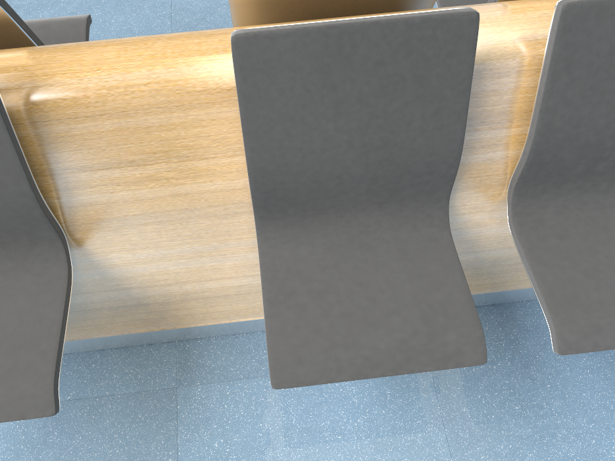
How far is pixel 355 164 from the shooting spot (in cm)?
133

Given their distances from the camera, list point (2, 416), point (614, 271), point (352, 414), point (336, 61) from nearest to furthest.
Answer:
point (336, 61)
point (2, 416)
point (614, 271)
point (352, 414)

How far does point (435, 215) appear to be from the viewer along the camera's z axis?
1487 mm

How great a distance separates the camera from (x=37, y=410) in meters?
1.26

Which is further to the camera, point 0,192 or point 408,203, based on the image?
point 408,203

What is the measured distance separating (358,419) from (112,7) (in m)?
1.97

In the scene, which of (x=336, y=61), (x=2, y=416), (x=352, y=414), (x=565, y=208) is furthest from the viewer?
(x=352, y=414)

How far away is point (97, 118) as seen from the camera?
1258 mm

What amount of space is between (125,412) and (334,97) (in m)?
1.06

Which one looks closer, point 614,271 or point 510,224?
point 614,271

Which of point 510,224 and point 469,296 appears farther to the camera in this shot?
point 510,224

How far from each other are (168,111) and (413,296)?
700 millimetres

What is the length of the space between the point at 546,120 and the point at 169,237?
0.94 m

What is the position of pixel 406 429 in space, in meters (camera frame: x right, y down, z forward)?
(0.27, 0.55, 1.62)

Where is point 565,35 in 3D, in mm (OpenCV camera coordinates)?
(521, -395, 1196)

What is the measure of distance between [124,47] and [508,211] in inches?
39.8

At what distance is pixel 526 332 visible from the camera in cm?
176

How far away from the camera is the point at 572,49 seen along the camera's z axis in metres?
1.22

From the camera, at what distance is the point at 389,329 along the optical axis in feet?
4.36

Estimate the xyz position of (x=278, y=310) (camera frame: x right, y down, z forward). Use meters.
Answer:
(-0.07, 0.19, 1.36)

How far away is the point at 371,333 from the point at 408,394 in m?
0.43

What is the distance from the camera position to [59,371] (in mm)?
1304

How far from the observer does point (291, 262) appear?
4.74 feet
